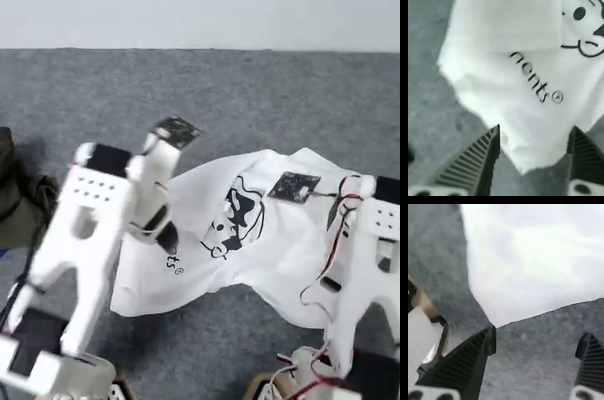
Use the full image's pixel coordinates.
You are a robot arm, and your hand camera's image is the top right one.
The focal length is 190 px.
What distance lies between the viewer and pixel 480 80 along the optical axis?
6.30 inches

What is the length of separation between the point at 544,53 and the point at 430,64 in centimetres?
10.0

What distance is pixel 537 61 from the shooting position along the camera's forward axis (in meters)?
0.155

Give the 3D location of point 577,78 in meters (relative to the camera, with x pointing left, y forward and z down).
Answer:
(-0.061, 0.157, -0.017)

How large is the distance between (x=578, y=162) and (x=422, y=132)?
167mm

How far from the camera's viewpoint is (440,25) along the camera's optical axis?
0.159m

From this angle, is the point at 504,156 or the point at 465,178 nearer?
the point at 465,178

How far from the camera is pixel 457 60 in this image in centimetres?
15.8

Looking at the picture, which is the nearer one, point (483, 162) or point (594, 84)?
point (483, 162)

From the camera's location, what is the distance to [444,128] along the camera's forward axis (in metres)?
0.203

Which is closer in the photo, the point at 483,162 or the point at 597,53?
the point at 483,162

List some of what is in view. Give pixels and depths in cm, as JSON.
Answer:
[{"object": "white shirt", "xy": [521, 61], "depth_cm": 15.7}]

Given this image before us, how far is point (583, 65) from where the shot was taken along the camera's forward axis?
15.4 centimetres

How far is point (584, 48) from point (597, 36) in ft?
0.042

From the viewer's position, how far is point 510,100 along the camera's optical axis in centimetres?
16.4

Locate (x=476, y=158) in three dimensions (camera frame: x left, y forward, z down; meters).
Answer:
(0.015, 0.096, 0.030)

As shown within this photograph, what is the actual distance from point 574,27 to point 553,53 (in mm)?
25

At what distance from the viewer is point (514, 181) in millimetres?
221
